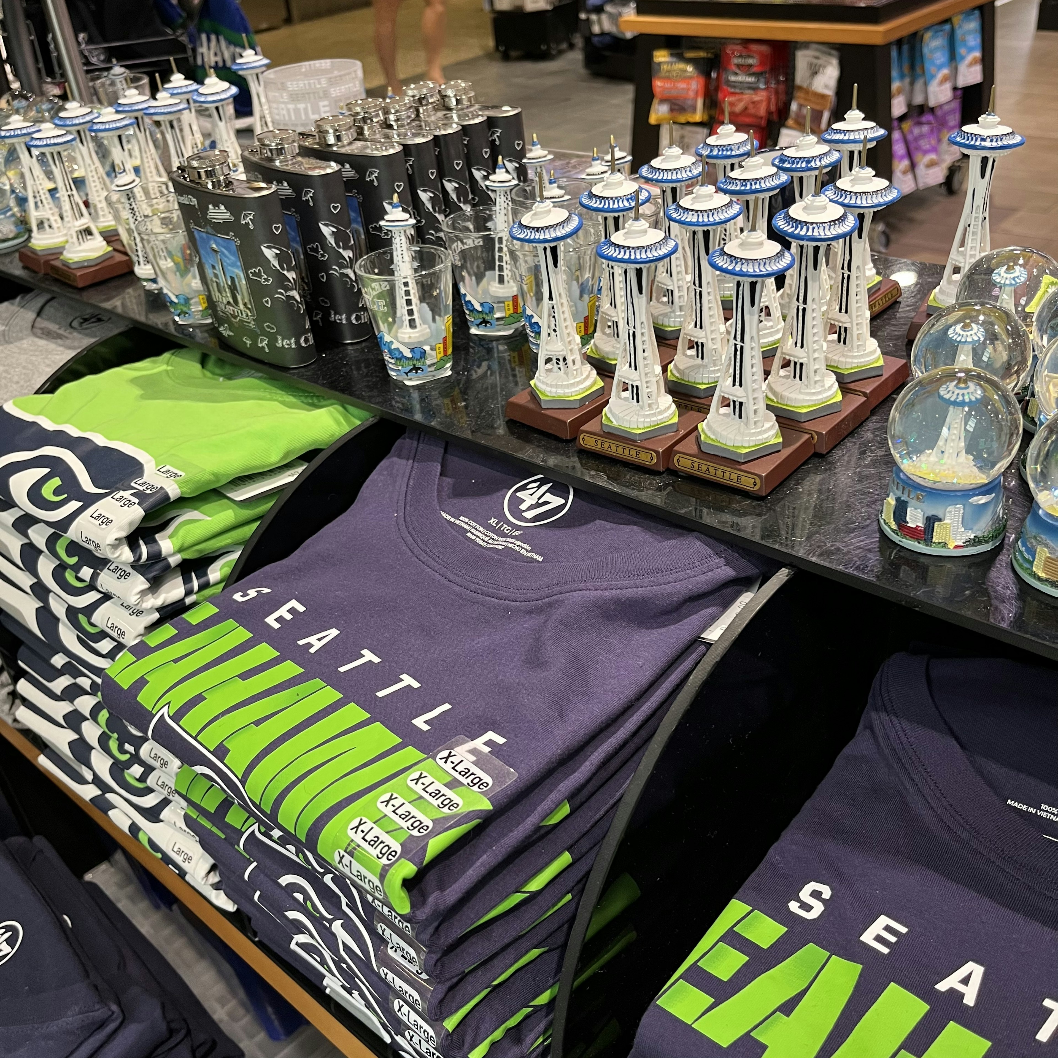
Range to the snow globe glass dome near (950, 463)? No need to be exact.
Its depth is about 0.68m.
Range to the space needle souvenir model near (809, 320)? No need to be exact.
Its depth is about 0.75m.
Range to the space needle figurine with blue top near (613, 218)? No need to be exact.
Its depth is about 0.80m.
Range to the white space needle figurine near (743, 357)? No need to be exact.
Its depth is about 0.73m.
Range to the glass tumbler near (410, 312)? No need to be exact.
Its depth is about 0.86m.
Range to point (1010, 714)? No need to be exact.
Its depth is about 0.73m.
